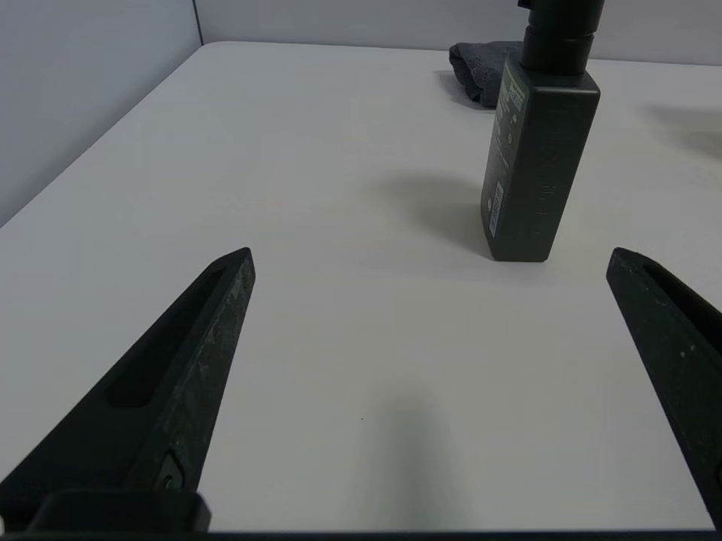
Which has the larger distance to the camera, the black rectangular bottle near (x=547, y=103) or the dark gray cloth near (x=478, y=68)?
the dark gray cloth
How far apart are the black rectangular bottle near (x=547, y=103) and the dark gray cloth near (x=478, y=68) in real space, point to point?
10 in
